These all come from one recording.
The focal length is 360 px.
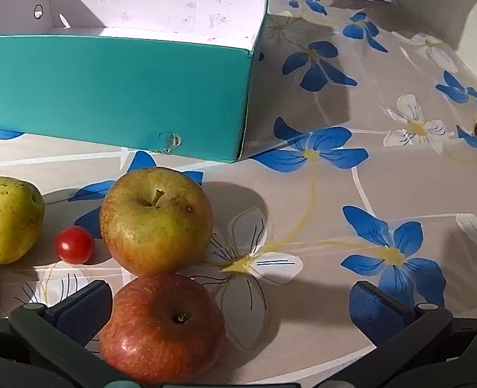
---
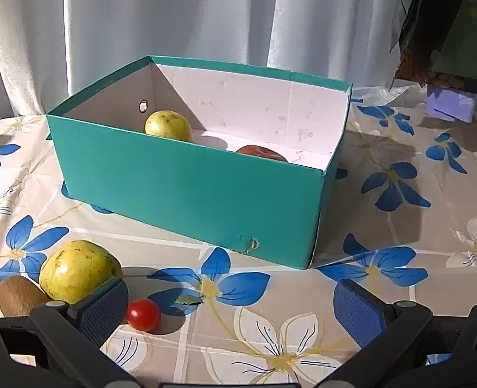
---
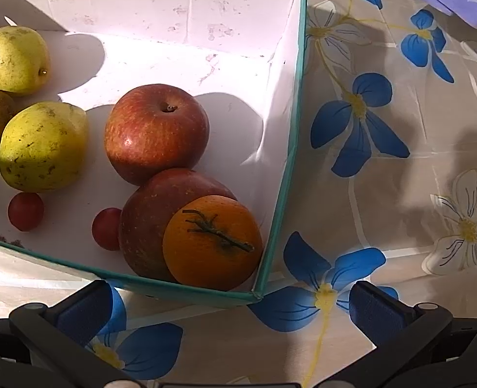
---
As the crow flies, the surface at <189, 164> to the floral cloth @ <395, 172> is 168 millimeters.
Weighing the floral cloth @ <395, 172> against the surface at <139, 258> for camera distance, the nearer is the surface at <139, 258>.
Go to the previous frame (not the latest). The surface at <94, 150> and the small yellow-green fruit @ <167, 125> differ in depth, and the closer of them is the surface at <94, 150>.
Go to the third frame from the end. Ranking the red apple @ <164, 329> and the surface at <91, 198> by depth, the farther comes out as the surface at <91, 198>.
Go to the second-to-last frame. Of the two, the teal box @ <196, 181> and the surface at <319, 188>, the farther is the teal box @ <196, 181>.
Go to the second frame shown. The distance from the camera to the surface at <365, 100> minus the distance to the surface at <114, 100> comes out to 189 millimeters.
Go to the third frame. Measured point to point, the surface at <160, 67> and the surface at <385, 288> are 247 millimeters apart.
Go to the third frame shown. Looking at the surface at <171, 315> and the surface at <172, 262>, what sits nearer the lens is the surface at <172, 262>.
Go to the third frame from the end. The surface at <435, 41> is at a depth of 500 millimeters.
